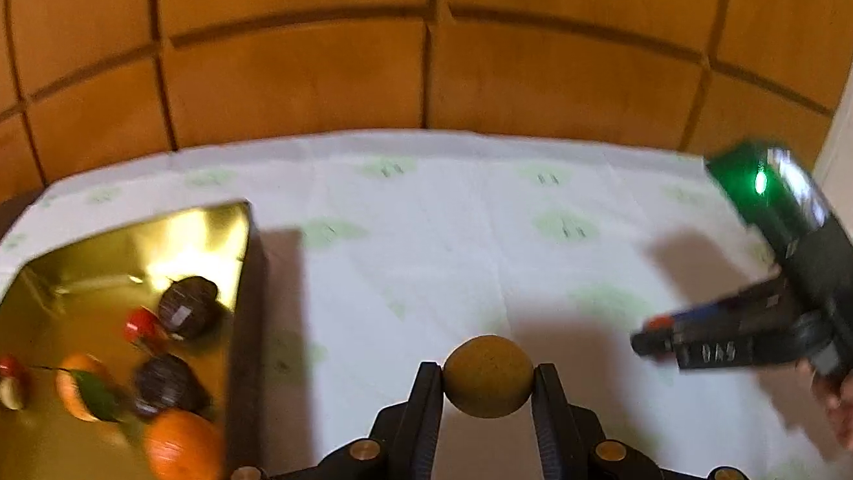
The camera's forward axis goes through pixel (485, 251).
(1) In centimetres, what is the displacement from the camera's optical center to the tan ball? Use the axes x right, y down, z forward.
Solution: [0.1, 3.1, 11.2]
